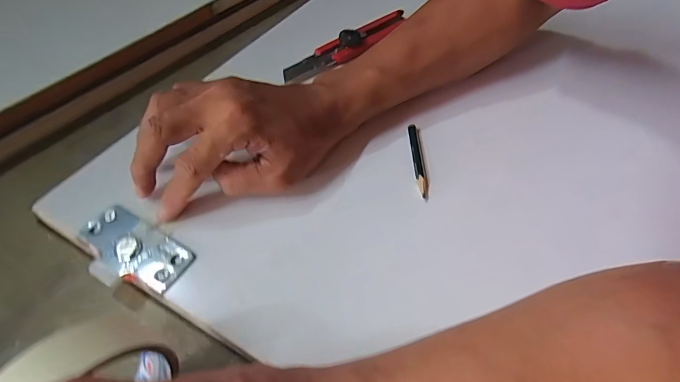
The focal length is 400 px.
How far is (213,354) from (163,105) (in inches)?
6.58

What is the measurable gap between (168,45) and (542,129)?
0.377m

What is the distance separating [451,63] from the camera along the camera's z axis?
13.39 inches

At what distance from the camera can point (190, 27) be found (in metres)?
0.422

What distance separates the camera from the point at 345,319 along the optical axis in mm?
243

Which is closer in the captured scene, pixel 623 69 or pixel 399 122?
pixel 399 122

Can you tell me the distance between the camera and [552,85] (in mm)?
387

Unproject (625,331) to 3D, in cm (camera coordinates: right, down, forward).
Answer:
(12.2, 6.0, 16.9)

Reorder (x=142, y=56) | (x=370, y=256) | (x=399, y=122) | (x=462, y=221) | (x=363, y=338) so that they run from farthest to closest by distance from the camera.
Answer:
(x=142, y=56) → (x=399, y=122) → (x=462, y=221) → (x=370, y=256) → (x=363, y=338)

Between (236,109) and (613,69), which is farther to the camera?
(613,69)

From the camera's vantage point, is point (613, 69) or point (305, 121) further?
point (613, 69)

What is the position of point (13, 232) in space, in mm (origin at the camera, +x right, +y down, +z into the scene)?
(-240, 30, 290)

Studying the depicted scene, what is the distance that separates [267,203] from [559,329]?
7.68 inches

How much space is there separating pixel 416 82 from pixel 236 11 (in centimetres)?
25.7

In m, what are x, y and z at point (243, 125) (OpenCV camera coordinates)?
(-0.062, -0.042, 0.253)

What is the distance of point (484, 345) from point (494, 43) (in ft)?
0.891

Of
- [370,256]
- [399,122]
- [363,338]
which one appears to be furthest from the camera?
[399,122]

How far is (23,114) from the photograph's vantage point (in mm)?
332

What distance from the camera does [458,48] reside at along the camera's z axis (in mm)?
330

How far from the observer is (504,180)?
33.6 cm

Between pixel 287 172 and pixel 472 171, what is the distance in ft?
0.535

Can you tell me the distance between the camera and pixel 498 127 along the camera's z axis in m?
0.357

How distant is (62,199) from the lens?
0.287 metres
